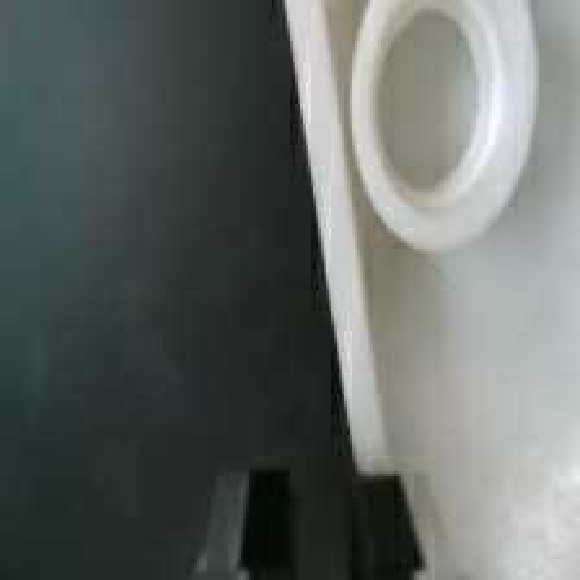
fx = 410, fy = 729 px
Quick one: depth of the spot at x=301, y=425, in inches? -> 4.9 inches or so.
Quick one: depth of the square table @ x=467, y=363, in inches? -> 4.4 inches or so.
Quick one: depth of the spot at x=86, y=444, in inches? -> 5.1 inches or so.
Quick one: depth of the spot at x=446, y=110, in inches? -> 4.1 inches or so.
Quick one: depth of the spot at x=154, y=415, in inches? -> 5.0 inches or so.
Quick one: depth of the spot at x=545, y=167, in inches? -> 4.1 inches or so.
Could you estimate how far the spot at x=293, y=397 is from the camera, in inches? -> Estimated at 4.9 inches.
